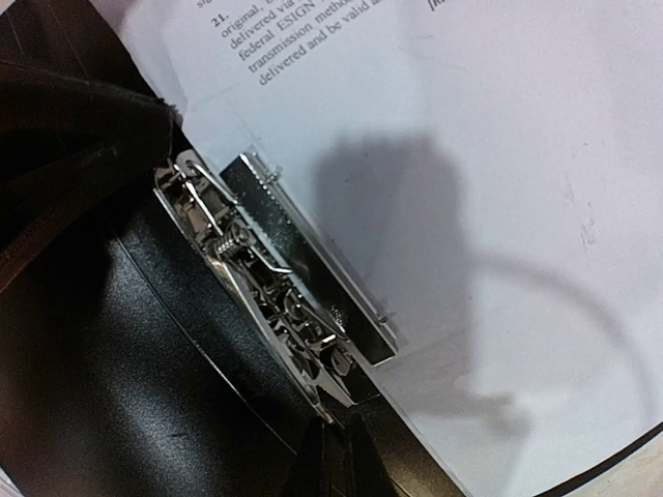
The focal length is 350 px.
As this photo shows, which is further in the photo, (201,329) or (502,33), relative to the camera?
(201,329)

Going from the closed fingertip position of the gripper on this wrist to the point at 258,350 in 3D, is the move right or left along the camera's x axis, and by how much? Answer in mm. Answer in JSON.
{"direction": "left", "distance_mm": 22}

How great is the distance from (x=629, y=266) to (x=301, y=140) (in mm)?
104

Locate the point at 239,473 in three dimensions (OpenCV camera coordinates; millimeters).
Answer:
(-34, 82, 108)

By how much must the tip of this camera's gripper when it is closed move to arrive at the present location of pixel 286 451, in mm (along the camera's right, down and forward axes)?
(-17, 16, 12)

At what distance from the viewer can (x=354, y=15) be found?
7.2cm

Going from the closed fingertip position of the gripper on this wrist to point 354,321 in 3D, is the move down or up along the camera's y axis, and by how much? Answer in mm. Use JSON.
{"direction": "up", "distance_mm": 34}

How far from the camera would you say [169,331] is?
9.5cm

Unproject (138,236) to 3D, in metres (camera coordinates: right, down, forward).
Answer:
(-0.055, -0.003, 0.089)

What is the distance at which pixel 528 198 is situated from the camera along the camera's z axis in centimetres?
7.9

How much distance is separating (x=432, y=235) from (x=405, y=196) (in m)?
0.012

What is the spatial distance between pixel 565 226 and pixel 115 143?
0.116 meters

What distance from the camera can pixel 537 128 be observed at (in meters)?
0.074

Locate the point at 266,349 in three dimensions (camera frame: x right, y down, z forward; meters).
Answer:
(-0.018, 0.028, 0.095)

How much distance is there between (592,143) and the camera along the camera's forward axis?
75 mm

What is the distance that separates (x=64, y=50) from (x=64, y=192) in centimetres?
5.8

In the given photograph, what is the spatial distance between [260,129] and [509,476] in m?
0.150

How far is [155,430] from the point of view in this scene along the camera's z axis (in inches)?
4.17

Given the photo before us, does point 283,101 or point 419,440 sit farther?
point 419,440

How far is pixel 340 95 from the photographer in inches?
3.05

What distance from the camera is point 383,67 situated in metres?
0.074

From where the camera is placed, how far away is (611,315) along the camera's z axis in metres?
0.088

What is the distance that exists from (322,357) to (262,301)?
22 millimetres

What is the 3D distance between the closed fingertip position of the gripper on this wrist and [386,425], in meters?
0.017
